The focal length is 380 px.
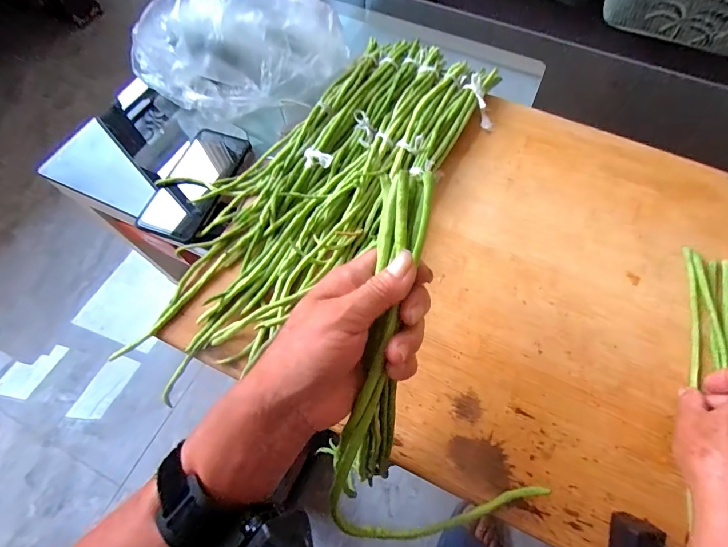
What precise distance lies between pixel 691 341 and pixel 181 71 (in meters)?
0.70

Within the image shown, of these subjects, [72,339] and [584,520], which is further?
[72,339]

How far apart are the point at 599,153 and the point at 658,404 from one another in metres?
0.32

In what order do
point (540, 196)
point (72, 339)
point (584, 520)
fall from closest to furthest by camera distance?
point (584, 520) → point (540, 196) → point (72, 339)

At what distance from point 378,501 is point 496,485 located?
1.567 feet

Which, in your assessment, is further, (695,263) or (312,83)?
(312,83)

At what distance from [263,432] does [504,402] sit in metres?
0.24

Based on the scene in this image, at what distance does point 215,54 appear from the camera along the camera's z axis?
0.53m

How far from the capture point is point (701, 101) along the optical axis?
0.64m

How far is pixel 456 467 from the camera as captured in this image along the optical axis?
1.168ft

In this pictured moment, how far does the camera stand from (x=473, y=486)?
34.9cm

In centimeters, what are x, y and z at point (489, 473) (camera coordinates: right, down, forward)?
(11.7, 18.4, 35.3)

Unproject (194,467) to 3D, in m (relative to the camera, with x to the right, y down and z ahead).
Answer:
(-0.102, 0.118, 0.242)

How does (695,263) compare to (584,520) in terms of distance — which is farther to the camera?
(695,263)

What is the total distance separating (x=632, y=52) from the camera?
36.45 inches

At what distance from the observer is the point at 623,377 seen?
0.38 meters

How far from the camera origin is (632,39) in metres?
0.92

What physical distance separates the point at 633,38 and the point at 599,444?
1.04 meters

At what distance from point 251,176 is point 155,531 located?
37.4 cm

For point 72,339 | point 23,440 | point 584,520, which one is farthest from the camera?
point 72,339

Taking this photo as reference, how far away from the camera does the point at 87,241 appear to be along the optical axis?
0.98m

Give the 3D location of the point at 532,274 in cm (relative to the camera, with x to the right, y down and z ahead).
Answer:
(19.5, 0.0, 42.8)

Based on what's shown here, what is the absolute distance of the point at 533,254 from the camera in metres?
0.44
